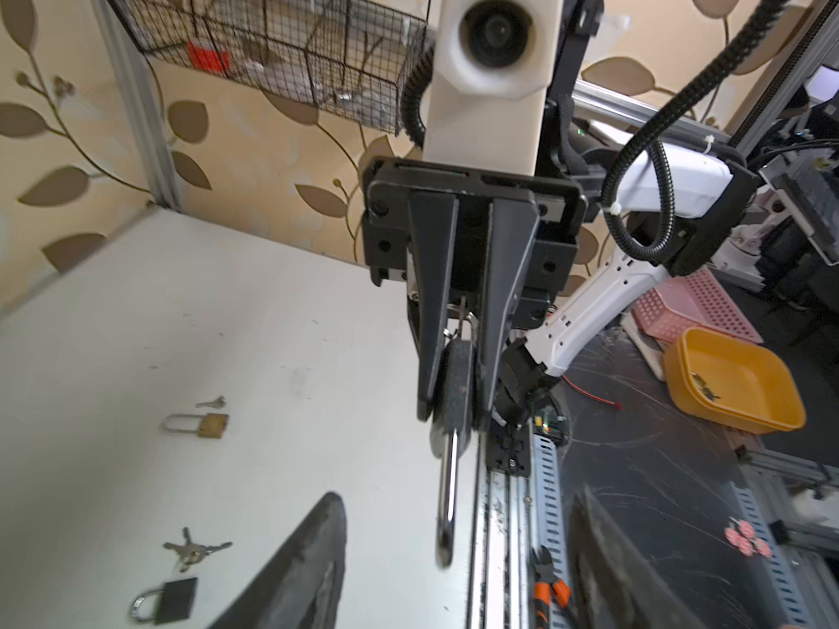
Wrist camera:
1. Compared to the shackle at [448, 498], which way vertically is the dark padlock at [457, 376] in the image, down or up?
up
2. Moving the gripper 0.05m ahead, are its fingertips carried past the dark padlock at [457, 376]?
yep
